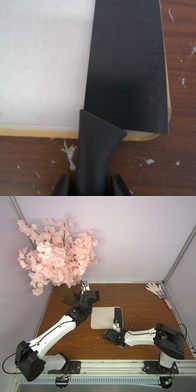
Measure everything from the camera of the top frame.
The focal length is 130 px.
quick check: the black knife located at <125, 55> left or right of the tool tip Right
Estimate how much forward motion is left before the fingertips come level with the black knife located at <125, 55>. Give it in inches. About 2.2 in
